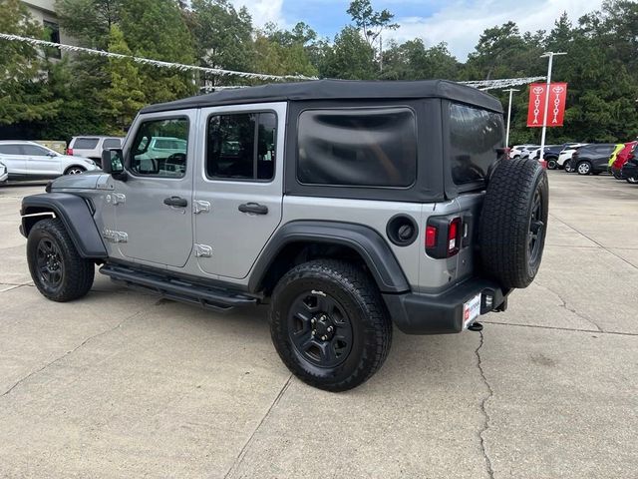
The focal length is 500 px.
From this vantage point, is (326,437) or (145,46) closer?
(326,437)

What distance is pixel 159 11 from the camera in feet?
93.9

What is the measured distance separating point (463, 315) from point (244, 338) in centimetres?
197

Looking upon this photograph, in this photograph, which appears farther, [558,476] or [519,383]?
[519,383]

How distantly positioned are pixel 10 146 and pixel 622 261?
57.9 feet

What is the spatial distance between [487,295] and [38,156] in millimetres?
17585

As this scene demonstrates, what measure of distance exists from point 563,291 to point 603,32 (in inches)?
2771

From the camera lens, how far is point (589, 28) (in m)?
66.2

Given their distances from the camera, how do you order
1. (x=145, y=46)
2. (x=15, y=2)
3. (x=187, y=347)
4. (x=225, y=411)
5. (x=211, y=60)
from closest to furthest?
(x=225, y=411)
(x=187, y=347)
(x=15, y=2)
(x=145, y=46)
(x=211, y=60)

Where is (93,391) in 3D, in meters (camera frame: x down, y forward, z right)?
(0.99, 3.27, -1.47)

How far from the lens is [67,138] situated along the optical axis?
27641 mm

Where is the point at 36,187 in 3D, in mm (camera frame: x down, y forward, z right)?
(-1831, 17500, -9886)

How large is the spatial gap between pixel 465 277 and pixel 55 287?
13.0 feet

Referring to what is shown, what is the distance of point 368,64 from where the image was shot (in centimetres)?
6481

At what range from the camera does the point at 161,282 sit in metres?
4.15

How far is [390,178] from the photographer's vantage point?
2.99 metres

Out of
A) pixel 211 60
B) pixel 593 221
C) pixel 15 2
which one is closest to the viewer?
pixel 593 221

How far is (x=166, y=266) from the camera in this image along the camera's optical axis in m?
4.16

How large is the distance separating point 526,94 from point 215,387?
5746 cm

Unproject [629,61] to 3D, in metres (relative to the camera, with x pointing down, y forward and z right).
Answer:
(-20.61, 57.94, 35.96)

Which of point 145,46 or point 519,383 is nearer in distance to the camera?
point 519,383

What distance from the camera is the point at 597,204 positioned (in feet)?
45.7

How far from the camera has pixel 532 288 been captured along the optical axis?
573 cm
